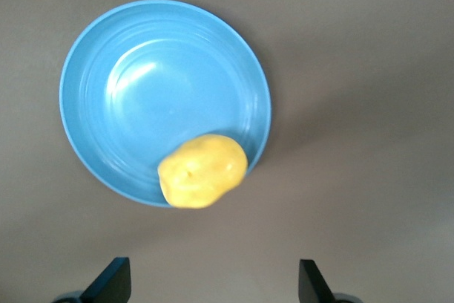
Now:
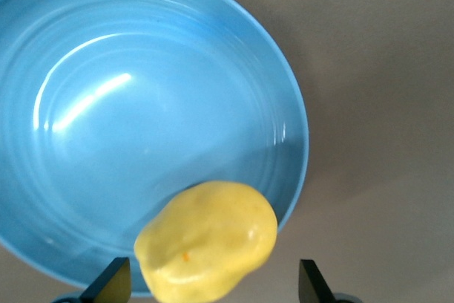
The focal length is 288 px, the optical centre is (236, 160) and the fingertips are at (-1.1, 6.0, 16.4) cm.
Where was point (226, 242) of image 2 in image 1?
[214, 167]
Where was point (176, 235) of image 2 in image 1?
[185, 160]
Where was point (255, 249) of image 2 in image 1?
[232, 173]
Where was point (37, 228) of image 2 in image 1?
[100, 155]
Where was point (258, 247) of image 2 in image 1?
[233, 172]
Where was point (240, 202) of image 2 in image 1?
[224, 145]
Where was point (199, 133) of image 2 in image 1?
[204, 104]
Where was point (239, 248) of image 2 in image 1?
[222, 171]
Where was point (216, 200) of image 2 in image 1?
[210, 143]
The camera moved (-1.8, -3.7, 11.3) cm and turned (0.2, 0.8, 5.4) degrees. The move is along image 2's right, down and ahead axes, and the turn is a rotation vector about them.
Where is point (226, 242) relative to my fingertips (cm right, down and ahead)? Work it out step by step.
Match in image 1: (214, 167)
Lens distortion: small
With the camera's turn undone = (214, 167) rotated by (-0.2, -0.8, -5.4) degrees = (211, 170)
Disparity in y = 170 - 242 = -72 px
Pixels from centre = 170 - 160 = 10 px
Depth = (focal length × move down - pixels from centre × move ahead) / disparity = (288 × (-3.7) - 10 × 11.3) / (-72) = (-1065.6 - 113) / (-72) = -1178.6 / (-72) = 16.4 cm
Right of the camera = (x - centre x) × depth / focal length = (226 - 236) × 16.4 / 288 = -0.6 cm
Down from the camera = (y - centre y) × depth / focal length = (242 - 160) × 16.4 / 288 = 4.7 cm
Offset = (right, down, depth) - fingertips = (-0.6, 4.7, 16.4) - (-1.1, 6.0, 16.4) = (0.5, -1.3, 0.0) cm
Would closing now pinch that exact spot? maybe
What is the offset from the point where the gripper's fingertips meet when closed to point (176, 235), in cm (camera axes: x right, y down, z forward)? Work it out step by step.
Match in image 1: (185, 160)
Lens distortion: small
With the camera's turn undone = (185, 160) rotated by (-0.2, -0.8, -5.4) degrees = (181, 166)
Disparity in y = 166 - 235 = -69 px
Pixels from centre = 166 - 160 = 6 px
Depth = (focal length × move down - pixels from centre × move ahead) / disparity = (288 × (-3.7) - 6 × 11.3) / (-69) = (-1065.6 - 67.8) / (-69) = -1133.4 / (-69) = 16.4 cm
Right of the camera = (x - centre x) × depth / focal length = (176 - 236) × 16.4 / 288 = -3.4 cm
Down from the camera = (y - centre y) × depth / focal length = (235 - 160) × 16.4 / 288 = 4.3 cm
Offset = (right, down, depth) - fingertips = (-3.4, 4.3, 16.4) - (-1.1, 6.0, 16.4) = (-2.3, -1.7, 0.0) cm
Would closing now pinch that exact spot? maybe
